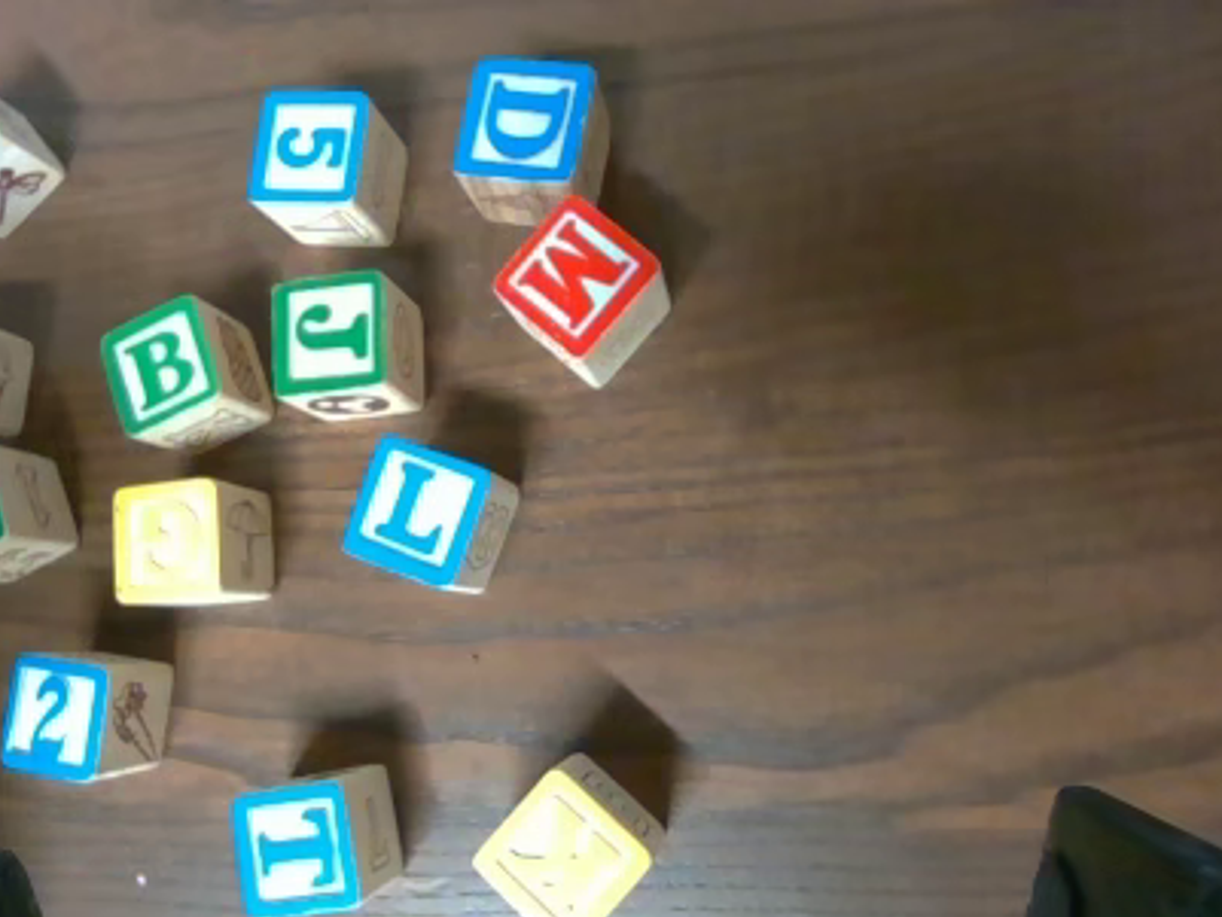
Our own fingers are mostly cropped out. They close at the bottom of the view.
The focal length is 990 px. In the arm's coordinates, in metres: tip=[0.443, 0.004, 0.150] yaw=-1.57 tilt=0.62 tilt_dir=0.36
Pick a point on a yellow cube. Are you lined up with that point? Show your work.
Yellow cube: pixel (565, 857)
Where the gripper would land if lowered straight down: (657, 773)
Offset right in the image: about -0.018 m
Offset up in the image: about -0.017 m
Image right, in the arm's axes = (cos(yaw), sin(yaw)) = (cos(-1.57), sin(-1.57)) = (0.001, -1.000)
Image up, in the arm's axes = (-sin(yaw), cos(yaw)) = (1.000, 0.001)
Move = offset right * image right + offset up * image up = -0.018 * (0.001, -1.000) + (-0.017) * (1.000, 0.001) = (-0.017, 0.018) m
Goal = tip + move = (0.443, 0.004) + (-0.017, 0.018) = (0.426, 0.022) m
Length of the move = sqrt((-0.017)^2 + 0.018^2) = 0.025 m
Lined up (within 0.02 m)? 0.025 >= 0.02, so no
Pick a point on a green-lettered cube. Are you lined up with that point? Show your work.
Green-lettered cube: pixel (348, 370)
Where the gripper would land if lowered straight down: (657, 773)
Offset right in the image: about -0.071 m
Offset up in the image: about 0.097 m
Image right, in the arm's axes = (cos(yaw), sin(yaw)) = (cos(-1.57), sin(-1.57)) = (0.001, -1.000)
Image up, in the arm's axes = (-sin(yaw), cos(yaw)) = (1.000, 0.001)
Move = offset right * image right + offset up * image up = -0.071 * (0.001, -1.000) + 0.097 * (1.000, 0.001) = (0.097, 0.071) m
Goal = tip + move = (0.443, 0.004) + (0.097, 0.071) = (0.540, 0.075) m
Length of the move = sqrt(0.097^2 + 0.071^2) = 0.120 m
Lined up (within 0.02 m)? 0.120 >= 0.02, so no
